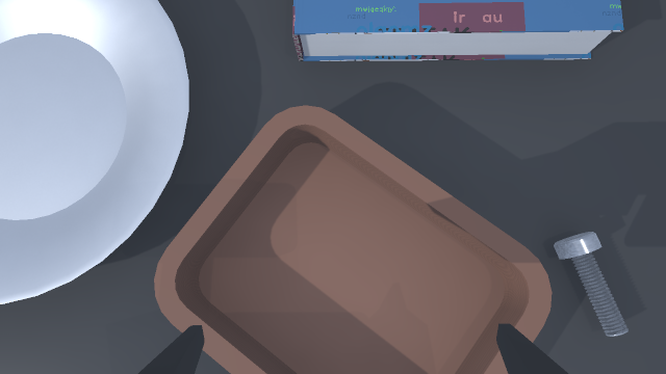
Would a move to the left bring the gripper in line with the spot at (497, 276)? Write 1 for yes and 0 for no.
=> 0
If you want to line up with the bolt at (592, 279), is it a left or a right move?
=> The answer is right.
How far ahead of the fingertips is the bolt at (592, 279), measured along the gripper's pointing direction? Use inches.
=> Close to 2.2 inches.
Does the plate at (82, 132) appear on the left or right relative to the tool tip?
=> The answer is left.
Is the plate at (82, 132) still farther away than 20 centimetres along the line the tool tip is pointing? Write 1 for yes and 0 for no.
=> 0
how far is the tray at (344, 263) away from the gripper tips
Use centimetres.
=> Something like 7.1 centimetres.
